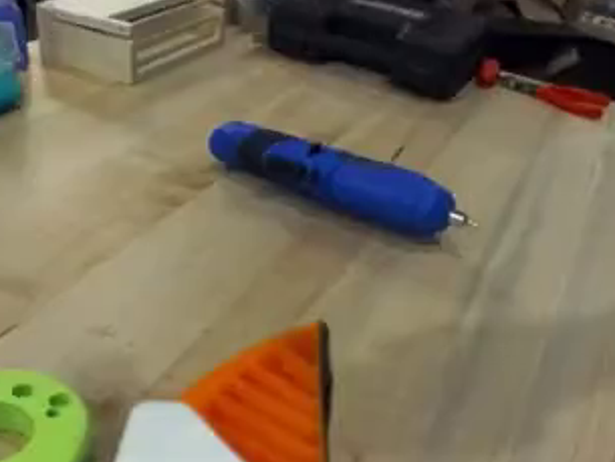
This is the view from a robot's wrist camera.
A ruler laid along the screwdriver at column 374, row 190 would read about 22.4 centimetres.
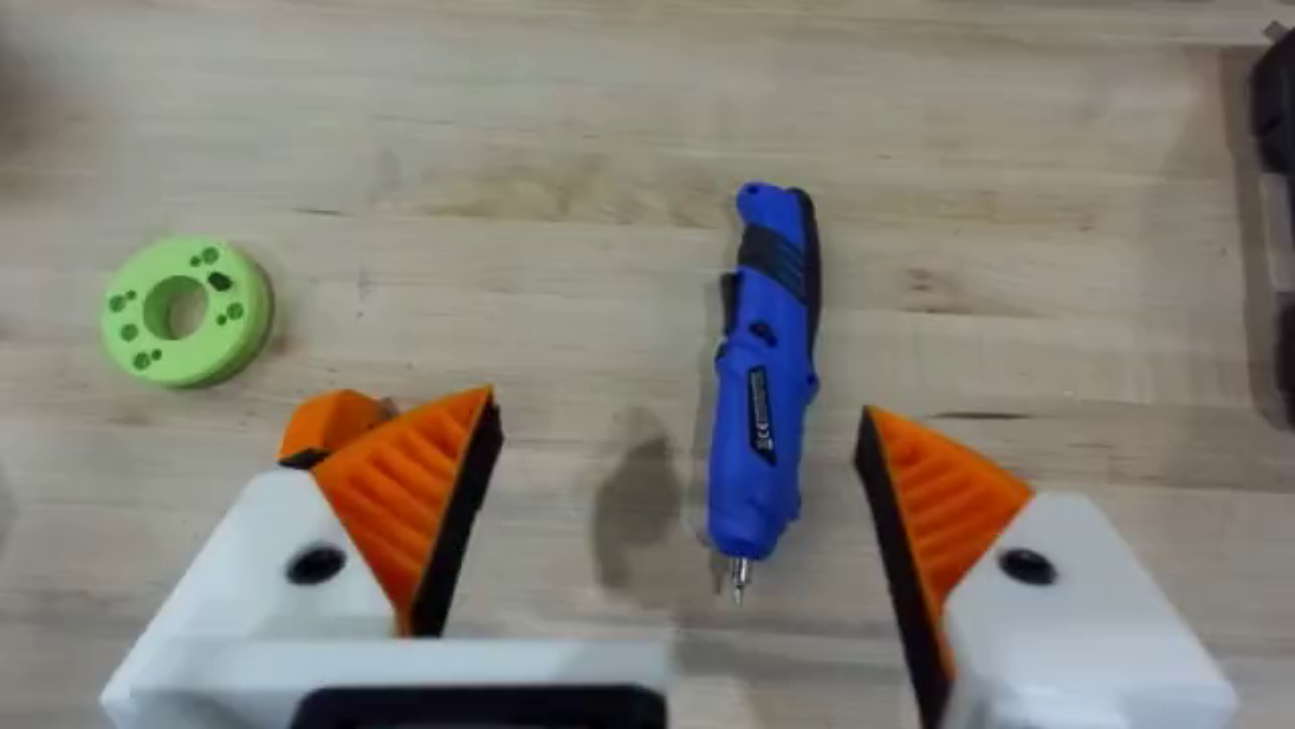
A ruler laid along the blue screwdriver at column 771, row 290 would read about 20.2 centimetres.
